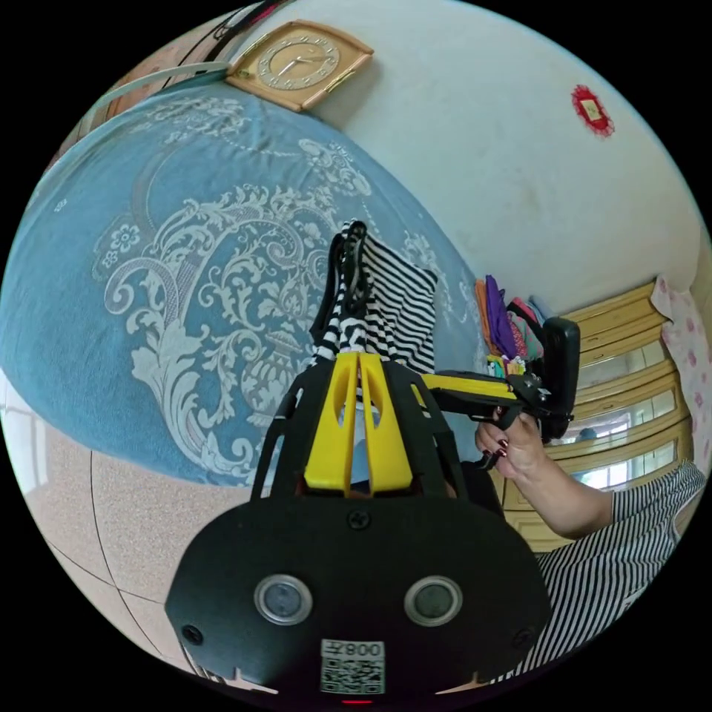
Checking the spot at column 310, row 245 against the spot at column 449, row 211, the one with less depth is the spot at column 310, row 245.
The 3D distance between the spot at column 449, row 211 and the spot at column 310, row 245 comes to 1.120 m.
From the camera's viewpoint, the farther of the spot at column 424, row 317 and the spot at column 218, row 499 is the spot at column 218, row 499.
